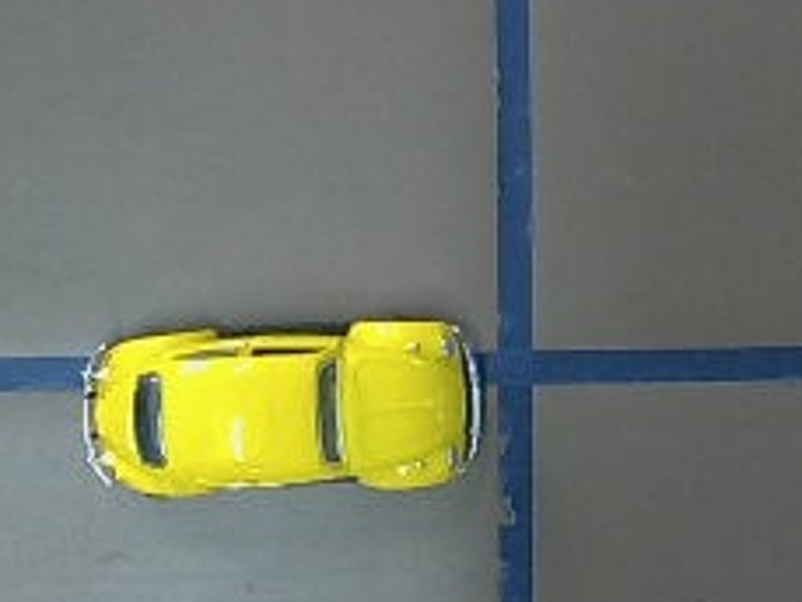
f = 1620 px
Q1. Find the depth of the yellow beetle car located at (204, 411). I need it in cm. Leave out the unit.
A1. 44.5

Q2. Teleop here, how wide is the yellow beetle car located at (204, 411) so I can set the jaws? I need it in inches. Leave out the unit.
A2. 1.7

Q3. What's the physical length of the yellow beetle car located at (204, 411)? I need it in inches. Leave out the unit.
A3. 4.4

